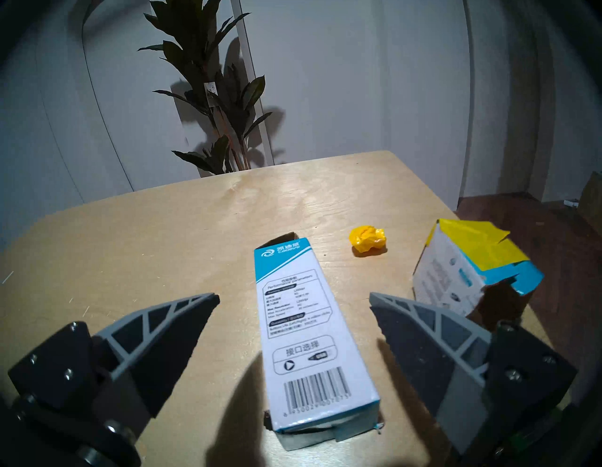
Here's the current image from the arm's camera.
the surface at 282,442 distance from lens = 0.09 metres.
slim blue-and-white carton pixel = 303,333
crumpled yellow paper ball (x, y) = 368,243
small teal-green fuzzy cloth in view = False.
